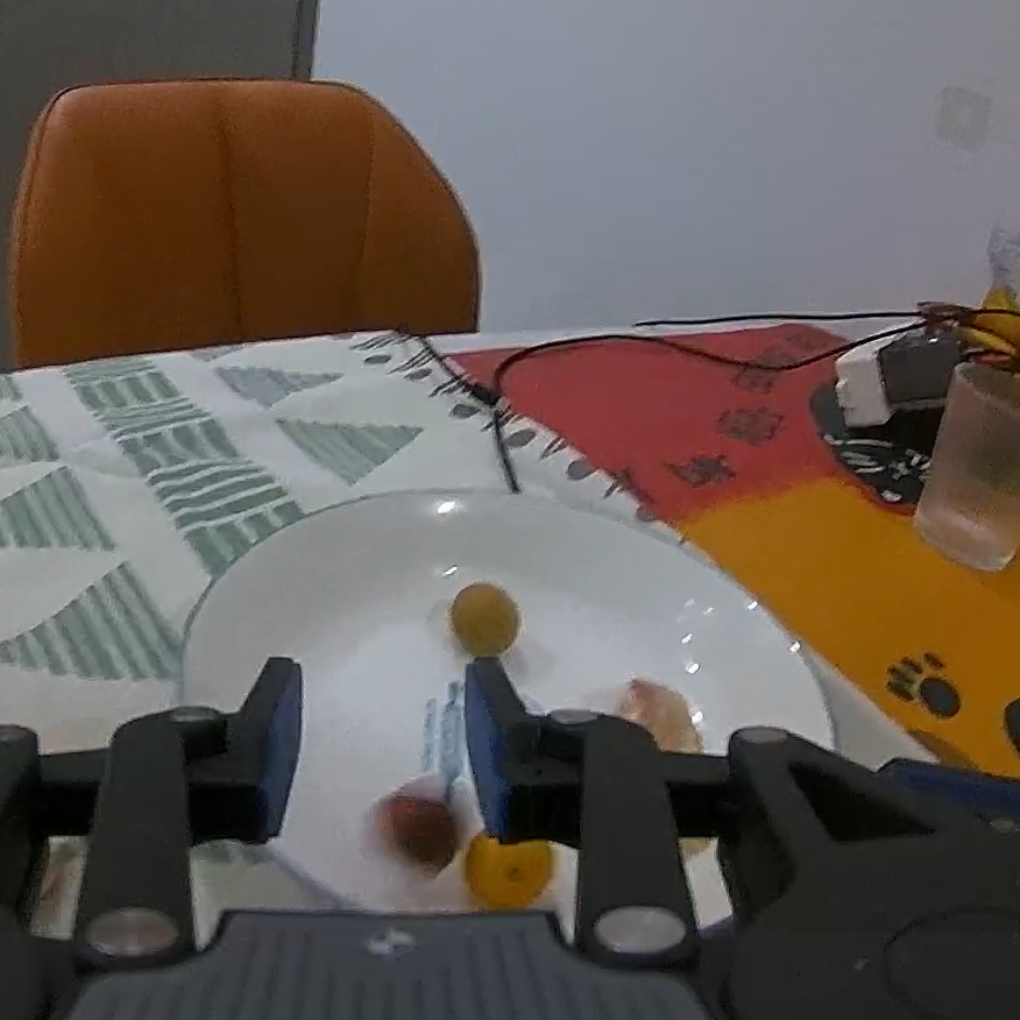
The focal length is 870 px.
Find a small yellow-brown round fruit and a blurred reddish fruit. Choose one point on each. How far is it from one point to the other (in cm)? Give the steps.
Small yellow-brown round fruit: pixel (482, 617), depth ≈ 29.9 cm
Blurred reddish fruit: pixel (412, 829), depth ≈ 22.8 cm
Offset in the image plane ≈ 5.5 cm
Depth offset = 29.9 − 22.8 = 7.1 cm
Straight-line distance = √(offset in the image plane² + depth offset²) = √(5.5² + 7.1²) = 9.0 cm
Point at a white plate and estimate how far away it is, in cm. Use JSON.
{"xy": [631, 582], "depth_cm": 31.6}
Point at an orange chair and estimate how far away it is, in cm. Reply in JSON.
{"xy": [239, 220], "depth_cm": 78.4}
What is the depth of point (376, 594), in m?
0.309
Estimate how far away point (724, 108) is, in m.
0.857
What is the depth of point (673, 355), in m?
0.643
